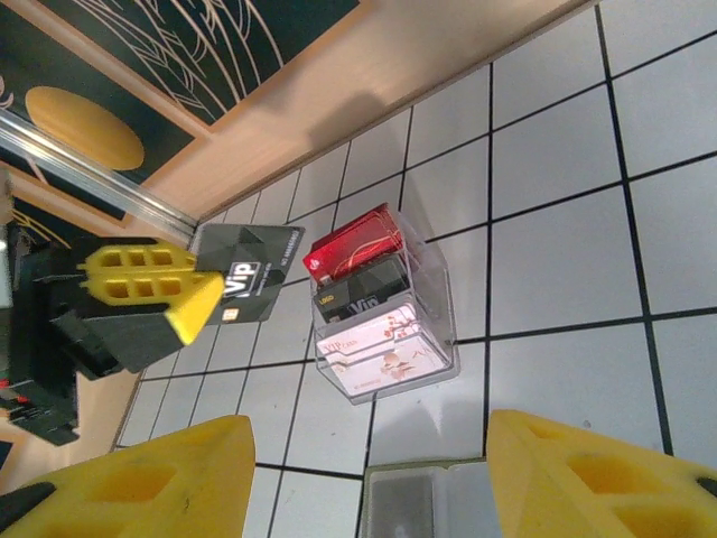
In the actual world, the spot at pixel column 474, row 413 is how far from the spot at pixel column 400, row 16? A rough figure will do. ~40 centimeters
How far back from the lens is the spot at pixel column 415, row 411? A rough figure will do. ~33 centimeters
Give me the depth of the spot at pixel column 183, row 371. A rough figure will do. ~62 centimeters
